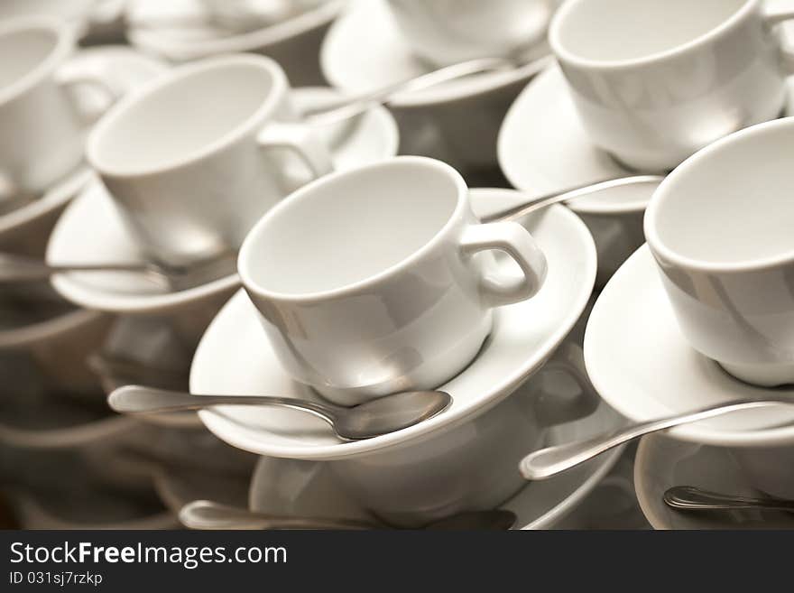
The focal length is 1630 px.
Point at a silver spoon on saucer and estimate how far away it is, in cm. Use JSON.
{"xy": [329, 412], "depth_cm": 58.1}
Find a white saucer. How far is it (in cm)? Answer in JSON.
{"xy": [472, 388], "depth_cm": 57.4}
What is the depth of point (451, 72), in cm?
73.4
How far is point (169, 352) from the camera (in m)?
0.733
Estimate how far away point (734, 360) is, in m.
0.527
